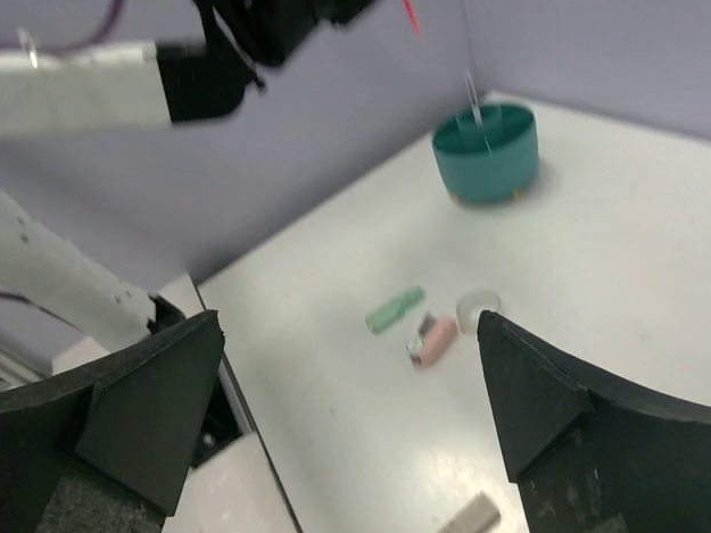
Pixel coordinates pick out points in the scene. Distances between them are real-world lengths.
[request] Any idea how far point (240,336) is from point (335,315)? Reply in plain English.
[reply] Around 15.2 cm, point to point.
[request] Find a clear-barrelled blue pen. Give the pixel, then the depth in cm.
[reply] I don't see any clear-barrelled blue pen in this image.
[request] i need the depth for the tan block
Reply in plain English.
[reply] Maybe 37.7 cm.
